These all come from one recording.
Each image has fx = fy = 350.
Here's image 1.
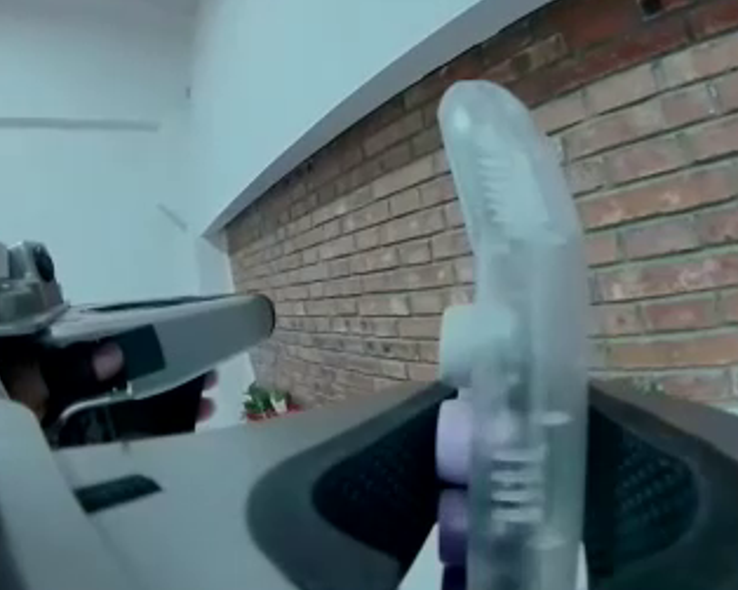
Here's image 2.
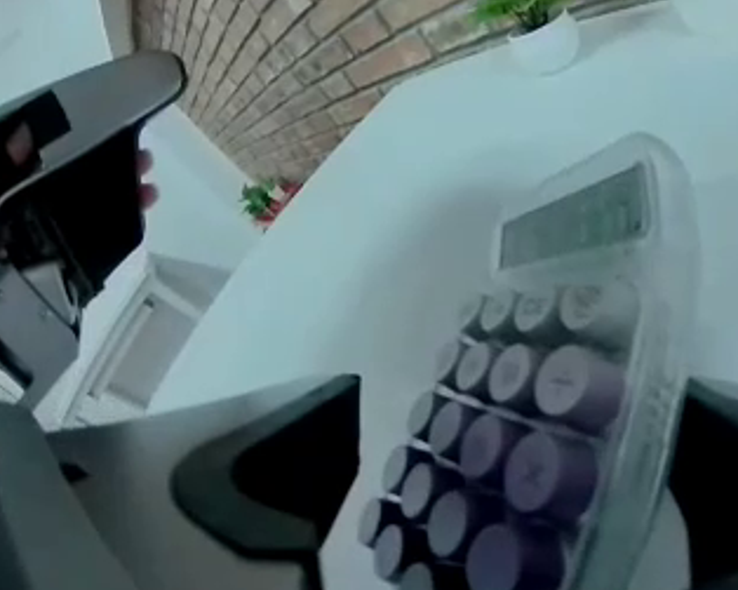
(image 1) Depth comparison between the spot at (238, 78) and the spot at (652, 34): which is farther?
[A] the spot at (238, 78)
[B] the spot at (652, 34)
[A] the spot at (238, 78)
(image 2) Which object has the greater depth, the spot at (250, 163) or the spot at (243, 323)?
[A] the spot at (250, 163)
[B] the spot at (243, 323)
[A] the spot at (250, 163)
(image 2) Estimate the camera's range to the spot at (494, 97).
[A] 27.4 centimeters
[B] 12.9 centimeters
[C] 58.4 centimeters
[A] 27.4 centimeters
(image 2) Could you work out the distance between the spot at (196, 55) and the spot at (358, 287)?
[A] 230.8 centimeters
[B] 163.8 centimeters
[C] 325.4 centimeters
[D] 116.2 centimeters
[D] 116.2 centimeters
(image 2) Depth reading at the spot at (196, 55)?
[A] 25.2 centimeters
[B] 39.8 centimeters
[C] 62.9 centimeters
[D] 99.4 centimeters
[D] 99.4 centimeters
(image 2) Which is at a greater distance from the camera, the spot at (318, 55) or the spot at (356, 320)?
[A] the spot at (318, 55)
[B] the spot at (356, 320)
[A] the spot at (318, 55)
